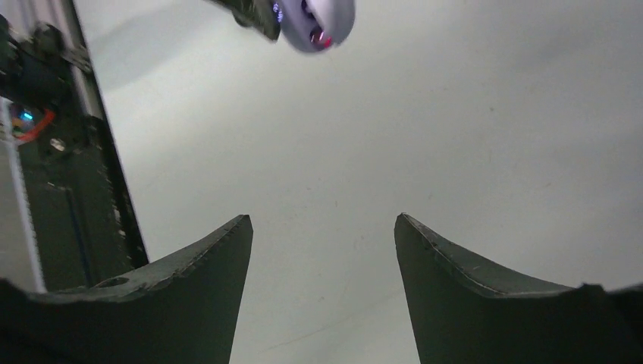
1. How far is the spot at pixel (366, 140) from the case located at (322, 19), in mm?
225 mm.
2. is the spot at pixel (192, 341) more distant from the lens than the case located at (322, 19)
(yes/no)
No.
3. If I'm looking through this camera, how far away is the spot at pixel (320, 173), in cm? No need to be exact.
39 cm.
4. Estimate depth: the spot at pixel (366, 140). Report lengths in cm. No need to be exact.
39 cm.
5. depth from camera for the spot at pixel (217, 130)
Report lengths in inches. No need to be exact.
17 in.
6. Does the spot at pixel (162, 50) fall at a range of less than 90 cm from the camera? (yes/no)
Yes.
